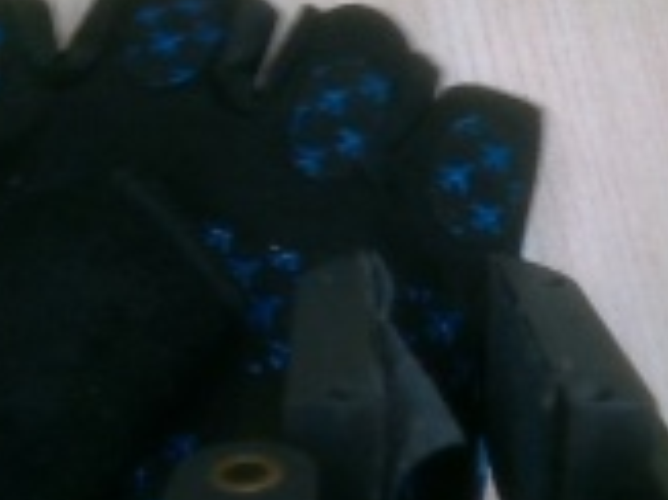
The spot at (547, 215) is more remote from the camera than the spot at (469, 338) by 36mm.
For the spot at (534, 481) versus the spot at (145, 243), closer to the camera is the spot at (534, 481).
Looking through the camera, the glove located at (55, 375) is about 107mm away.
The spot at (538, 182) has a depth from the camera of 133mm.
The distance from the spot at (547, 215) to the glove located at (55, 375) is 72mm.
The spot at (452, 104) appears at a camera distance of 127mm.
